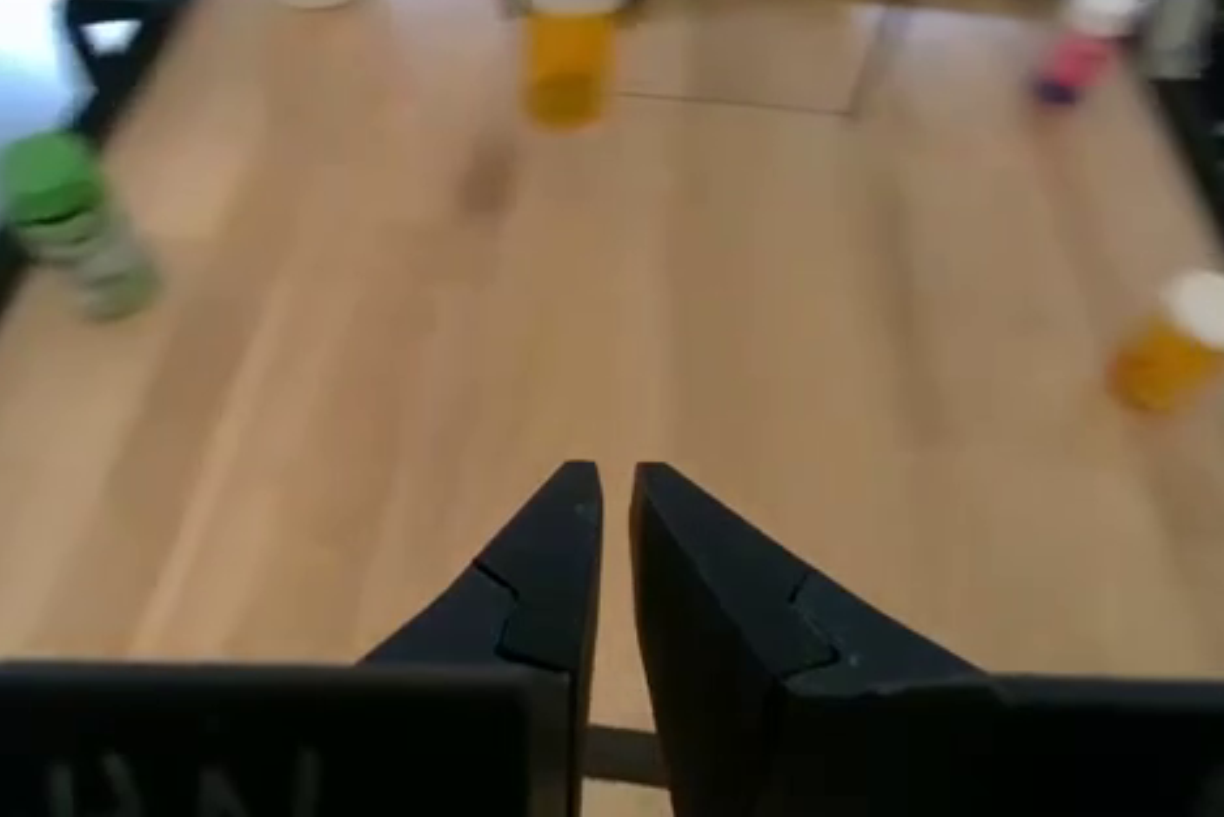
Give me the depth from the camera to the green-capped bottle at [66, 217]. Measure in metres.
0.417 m

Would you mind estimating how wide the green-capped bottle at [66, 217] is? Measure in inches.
1.8 in

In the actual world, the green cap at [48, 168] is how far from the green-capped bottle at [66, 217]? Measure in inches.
1.0 in

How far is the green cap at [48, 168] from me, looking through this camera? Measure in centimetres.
40.9 cm

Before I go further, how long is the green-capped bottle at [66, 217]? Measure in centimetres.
10.2 cm

